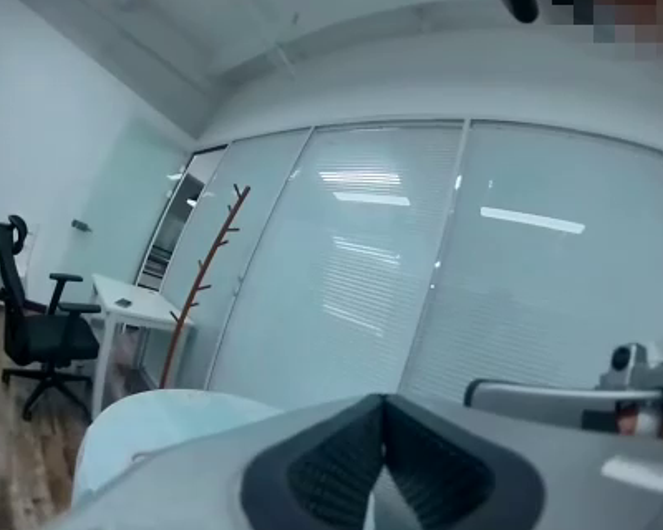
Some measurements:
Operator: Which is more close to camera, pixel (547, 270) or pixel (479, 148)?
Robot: pixel (547, 270)
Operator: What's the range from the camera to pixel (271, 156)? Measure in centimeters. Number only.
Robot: 195.1
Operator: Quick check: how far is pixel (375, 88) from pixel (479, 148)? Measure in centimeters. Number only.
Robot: 96.4
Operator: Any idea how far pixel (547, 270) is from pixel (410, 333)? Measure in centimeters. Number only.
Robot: 63.3
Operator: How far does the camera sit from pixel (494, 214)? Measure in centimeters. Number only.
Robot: 96.1
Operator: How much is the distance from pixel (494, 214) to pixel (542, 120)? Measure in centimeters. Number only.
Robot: 64.5
